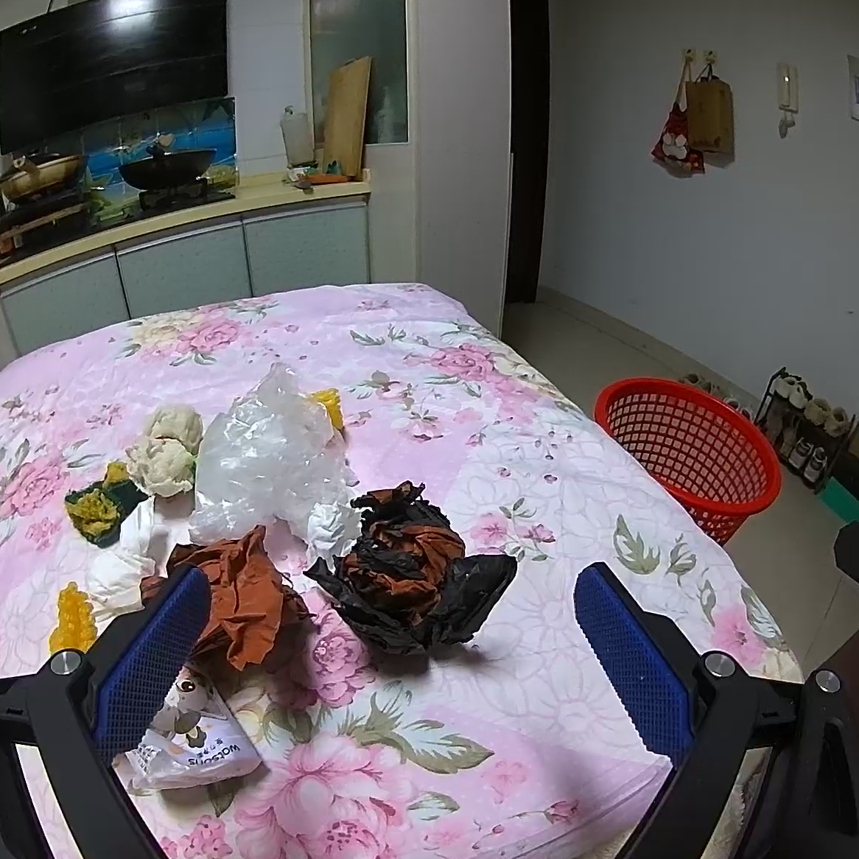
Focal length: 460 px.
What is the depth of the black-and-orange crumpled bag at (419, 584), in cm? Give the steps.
Actual size ~ 6.4 cm
Opposite edges: (358, 537), (478, 630)
Size in pixels = sqrt((478 - 358)**2 + (630 - 537)**2) = 152 px
Depth = focal length * actual size / size in pixels = 460 * 6.4 / 152 = 19.4 cm
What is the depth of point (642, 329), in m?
2.010
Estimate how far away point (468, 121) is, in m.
0.945
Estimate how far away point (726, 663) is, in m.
0.060
